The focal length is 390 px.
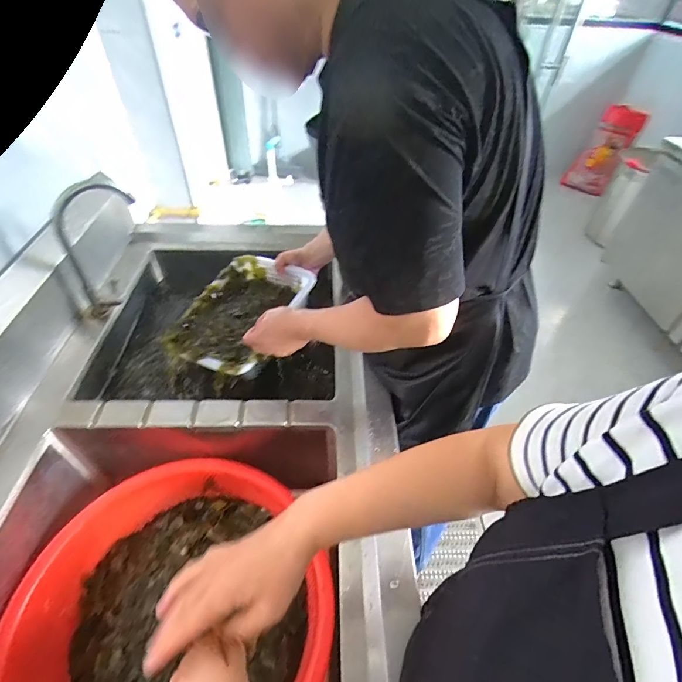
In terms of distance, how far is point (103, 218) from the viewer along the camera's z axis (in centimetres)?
99.1

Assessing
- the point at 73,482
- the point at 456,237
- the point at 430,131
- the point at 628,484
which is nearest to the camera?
the point at 628,484

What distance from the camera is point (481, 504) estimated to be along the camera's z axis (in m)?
0.354

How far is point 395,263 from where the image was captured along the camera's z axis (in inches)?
16.90

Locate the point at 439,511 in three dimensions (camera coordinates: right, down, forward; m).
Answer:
(0.091, 0.158, 0.358)

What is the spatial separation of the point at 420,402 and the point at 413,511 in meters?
0.319

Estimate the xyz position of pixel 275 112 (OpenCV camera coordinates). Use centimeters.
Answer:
(-42.4, -148.2, 251.8)

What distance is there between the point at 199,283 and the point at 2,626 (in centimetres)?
80.1

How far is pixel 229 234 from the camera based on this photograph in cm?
110.3

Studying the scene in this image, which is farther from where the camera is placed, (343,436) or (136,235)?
(136,235)

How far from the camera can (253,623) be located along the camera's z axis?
12.34 inches

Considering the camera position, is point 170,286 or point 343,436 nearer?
point 343,436

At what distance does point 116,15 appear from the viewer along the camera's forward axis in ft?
2.967

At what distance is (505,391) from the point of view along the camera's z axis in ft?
2.143

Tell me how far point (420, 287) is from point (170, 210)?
1085 millimetres

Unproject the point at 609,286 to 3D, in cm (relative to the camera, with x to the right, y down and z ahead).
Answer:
(149.6, -30.5, 216.0)

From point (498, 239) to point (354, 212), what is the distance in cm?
18.6

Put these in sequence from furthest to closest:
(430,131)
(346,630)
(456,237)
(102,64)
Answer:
(102,64) → (346,630) → (456,237) → (430,131)

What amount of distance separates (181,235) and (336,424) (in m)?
0.789

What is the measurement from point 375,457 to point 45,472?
56.1 cm

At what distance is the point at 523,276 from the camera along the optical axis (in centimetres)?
58.9

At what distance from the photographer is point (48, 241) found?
716 mm
